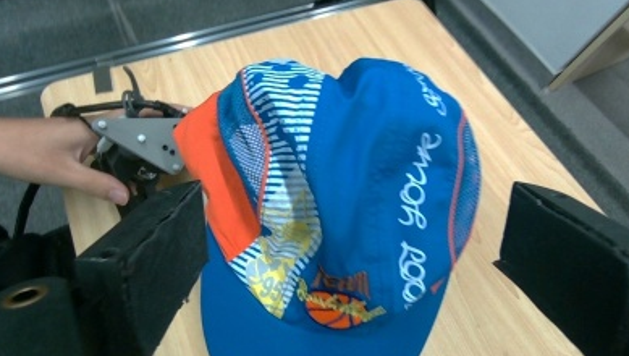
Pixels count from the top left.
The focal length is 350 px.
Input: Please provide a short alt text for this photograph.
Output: A colorful cap rests on a light wood surface between two dark gripper jaws, with a person's hand at the left.
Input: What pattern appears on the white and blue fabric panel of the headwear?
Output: Stripes
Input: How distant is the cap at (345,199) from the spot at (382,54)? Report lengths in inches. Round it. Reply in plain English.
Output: It's about 18 inches.
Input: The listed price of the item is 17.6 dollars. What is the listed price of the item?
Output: The listed price of the item is 17.6 dollars.
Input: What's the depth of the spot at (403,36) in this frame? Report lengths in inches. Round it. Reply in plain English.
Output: Its depth is about 22 inches.
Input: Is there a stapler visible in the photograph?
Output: No, there is not.
